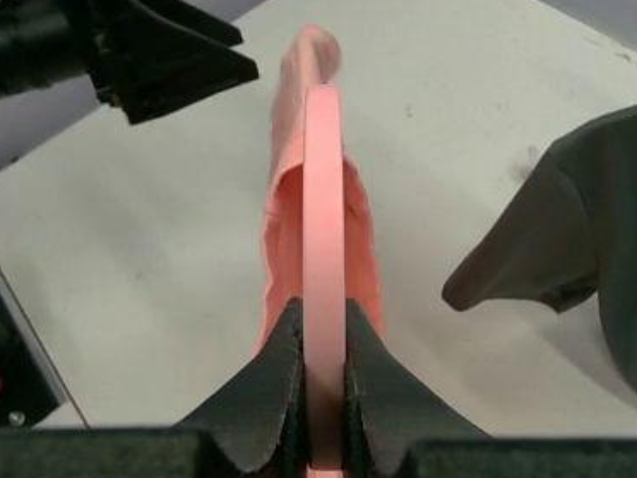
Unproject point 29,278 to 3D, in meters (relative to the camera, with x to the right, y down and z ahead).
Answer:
(-0.311, 0.042, 0.733)

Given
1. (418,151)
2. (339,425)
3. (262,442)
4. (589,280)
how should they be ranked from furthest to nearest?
(418,151) → (589,280) → (339,425) → (262,442)

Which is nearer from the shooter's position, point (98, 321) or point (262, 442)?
point (262, 442)

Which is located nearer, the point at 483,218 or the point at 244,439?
the point at 244,439

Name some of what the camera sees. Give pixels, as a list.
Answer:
- hanger (321, 273)

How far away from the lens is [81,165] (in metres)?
0.813

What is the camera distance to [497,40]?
2.623 feet

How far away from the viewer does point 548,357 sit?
0.579 m

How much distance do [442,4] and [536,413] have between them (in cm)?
53.5

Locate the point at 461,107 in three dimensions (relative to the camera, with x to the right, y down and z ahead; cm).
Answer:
(16.2, -14.9, 75.3)

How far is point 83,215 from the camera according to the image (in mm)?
768

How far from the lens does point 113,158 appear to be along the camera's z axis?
809 millimetres

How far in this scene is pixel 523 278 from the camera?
0.501 meters

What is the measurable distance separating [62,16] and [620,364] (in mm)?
469

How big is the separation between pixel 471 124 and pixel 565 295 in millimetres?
259

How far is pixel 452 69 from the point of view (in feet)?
2.579

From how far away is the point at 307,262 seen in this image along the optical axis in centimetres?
11.4

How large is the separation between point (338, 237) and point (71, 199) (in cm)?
73.2
